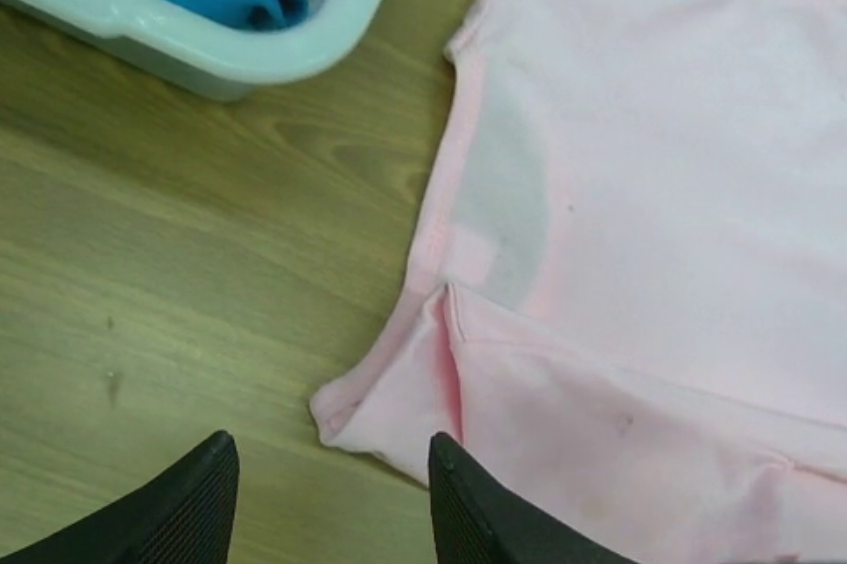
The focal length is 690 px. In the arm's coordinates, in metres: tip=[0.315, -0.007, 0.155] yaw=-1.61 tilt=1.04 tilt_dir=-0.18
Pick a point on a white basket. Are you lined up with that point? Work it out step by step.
White basket: at (219, 62)
Spot straight below the gripper: (265, 459)
Error right in the image ≈ -0.024 m
Error up in the image ≈ 0.108 m
Image right, in the arm's axes = (cos(yaw), sin(yaw)) = (cos(-1.61), sin(-1.61)) = (-0.039, -0.999)
Image up, in the arm's axes = (-sin(yaw), cos(yaw)) = (0.999, -0.039)
Move = error right × image right + error up × image up = -0.024 × (-0.039, -0.999) + 0.108 × (0.999, -0.039) = (0.109, 0.020) m
Target = tip + move = (0.315, -0.007) + (0.109, 0.020) = (0.424, 0.013) m
Distance to move = √(0.109² + 0.020²) = 0.111 m
Lined up (within 0.02 m)? 0.111 ≥ 0.02, so no
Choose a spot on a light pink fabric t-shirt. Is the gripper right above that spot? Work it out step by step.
Light pink fabric t-shirt: at (655, 312)
Spot straight below the gripper: (265, 459)
Error right in the image ≈ 0.185 m
Error up in the image ≈ 0.069 m
Image right, in the arm's axes = (cos(yaw), sin(yaw)) = (cos(-1.61), sin(-1.61)) = (-0.039, -0.999)
Image up, in the arm's axes = (-sin(yaw), cos(yaw)) = (0.999, -0.039)
Move = error right × image right + error up × image up = 0.185 × (-0.039, -0.999) + 0.069 × (0.999, -0.039) = (0.062, -0.188) m
Target = tip + move = (0.315, -0.007) + (0.062, -0.188) = (0.377, -0.195) m
Distance to move = √(0.062² + (-0.188)²) = 0.198 m
Lined up (within 0.02 m)? 0.198 ≥ 0.02, so no
